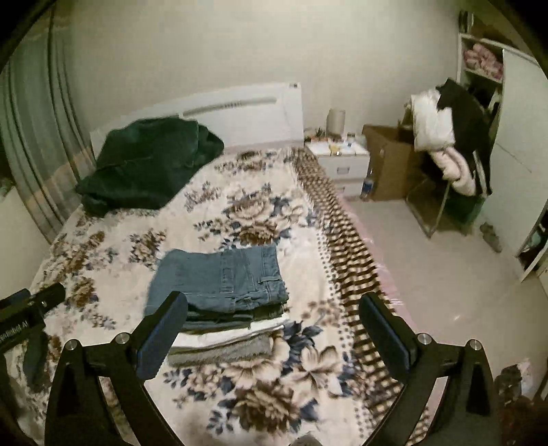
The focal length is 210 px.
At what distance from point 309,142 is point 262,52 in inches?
31.59

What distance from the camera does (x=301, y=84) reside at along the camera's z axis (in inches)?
51.25

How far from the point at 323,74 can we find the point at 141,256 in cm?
167.5

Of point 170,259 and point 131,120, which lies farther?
point 131,120

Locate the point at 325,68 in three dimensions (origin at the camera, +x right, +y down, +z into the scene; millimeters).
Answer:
(403, -1242, 1215)

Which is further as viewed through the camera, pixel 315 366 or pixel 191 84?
pixel 191 84

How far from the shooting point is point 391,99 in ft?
4.591

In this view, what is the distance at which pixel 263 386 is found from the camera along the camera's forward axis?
0.395m

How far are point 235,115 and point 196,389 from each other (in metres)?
1.556

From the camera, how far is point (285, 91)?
1.306 metres

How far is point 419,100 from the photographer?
103.9 cm

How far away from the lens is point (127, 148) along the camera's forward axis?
990mm

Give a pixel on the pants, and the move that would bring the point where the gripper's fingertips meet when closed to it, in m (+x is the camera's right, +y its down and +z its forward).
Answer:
[219, 278], offset (-0.118, 0.068, 0.324)

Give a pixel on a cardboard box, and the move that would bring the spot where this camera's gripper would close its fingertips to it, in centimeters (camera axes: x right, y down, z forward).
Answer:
(387, 165), offset (90.7, -55.7, 129.7)

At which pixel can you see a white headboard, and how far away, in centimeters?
[240,113], 134.0 centimeters

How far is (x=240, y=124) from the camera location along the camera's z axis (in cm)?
138.6

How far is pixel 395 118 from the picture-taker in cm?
153.1

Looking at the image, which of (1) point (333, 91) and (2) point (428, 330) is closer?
(2) point (428, 330)

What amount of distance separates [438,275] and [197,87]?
2.174m

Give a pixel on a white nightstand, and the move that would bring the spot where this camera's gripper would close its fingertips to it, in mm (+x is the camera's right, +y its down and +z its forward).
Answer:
(339, 160), offset (479, -544, 1263)

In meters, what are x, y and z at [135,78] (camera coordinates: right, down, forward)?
(-1.047, -1.169, 1.029)
